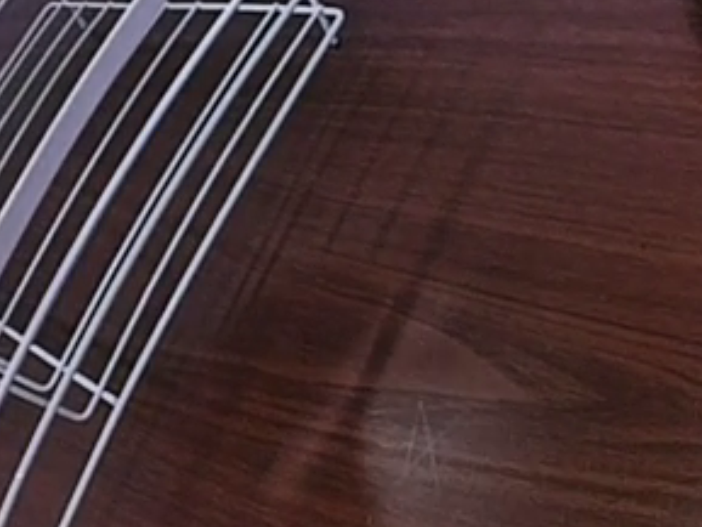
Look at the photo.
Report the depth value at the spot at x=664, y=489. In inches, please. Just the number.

8.6

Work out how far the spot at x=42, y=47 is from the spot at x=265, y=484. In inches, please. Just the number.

15.5

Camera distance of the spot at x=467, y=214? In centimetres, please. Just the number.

29.8

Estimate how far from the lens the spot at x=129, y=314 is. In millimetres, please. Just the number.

367

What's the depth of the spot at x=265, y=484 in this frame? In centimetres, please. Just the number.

29.0

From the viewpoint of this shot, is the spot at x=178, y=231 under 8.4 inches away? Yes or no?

no

